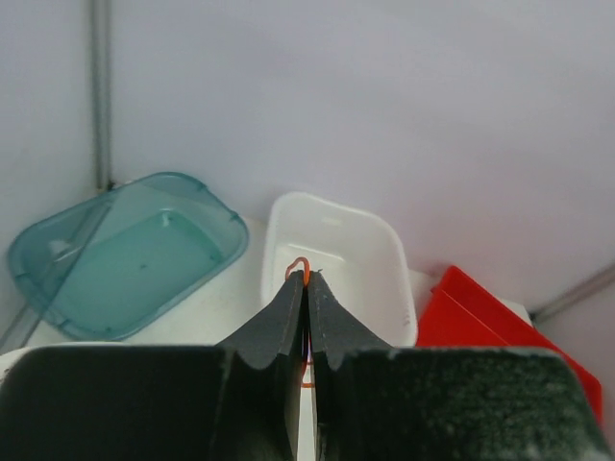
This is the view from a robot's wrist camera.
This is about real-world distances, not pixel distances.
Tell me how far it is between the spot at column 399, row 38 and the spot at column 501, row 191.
The Euclidean distance from the spot at column 399, row 38 to the spot at column 501, row 191 measures 396 mm.
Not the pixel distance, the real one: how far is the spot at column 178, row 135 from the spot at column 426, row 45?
Measured in 3D, the distance from the spot at column 178, row 135 to the spot at column 426, row 45 is 487 mm.
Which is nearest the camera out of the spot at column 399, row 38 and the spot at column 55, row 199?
Looking at the spot at column 399, row 38 and the spot at column 55, row 199, what sits nearer the lens is the spot at column 399, row 38.
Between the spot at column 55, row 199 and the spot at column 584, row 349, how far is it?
The Euclidean distance from the spot at column 584, row 349 to the spot at column 55, row 199 measures 1271 mm.
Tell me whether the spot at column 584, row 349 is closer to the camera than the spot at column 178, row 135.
no
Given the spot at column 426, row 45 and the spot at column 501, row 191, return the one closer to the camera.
Checking the spot at column 426, row 45 against the spot at column 501, row 191, the one with less depth is the spot at column 426, row 45.
